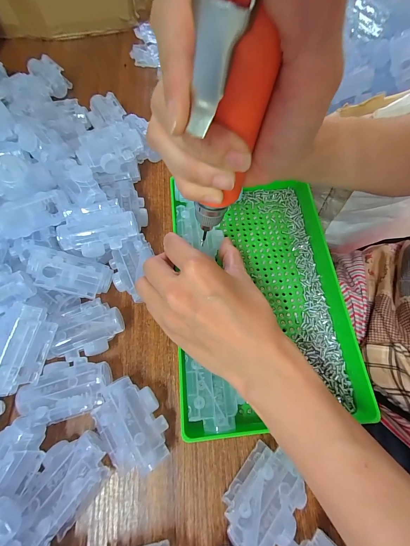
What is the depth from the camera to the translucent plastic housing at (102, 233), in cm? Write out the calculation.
Edge pixels: (59, 245), (134, 216)
Actual size across the line of sight: about 7.7 cm
Apparent size = sqrt((134 - 59)^2 + (245 - 216)^2) = 80 px
Focal length: about 260 px
Distance = focal length * actual size / apparent size = 260 * 7.7 / 80 = 25.0 cm
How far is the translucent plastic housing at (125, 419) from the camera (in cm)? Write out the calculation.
Edge pixels: (112, 382), (151, 470)
Actual size across the line of sight: about 7.9 cm
Apparent size = sqrt((151 - 112)^2 + (470 - 382)^2) = 96 px
Distance = focal length * actual size / apparent size = 260 * 7.9 / 96 = 21.4 cm
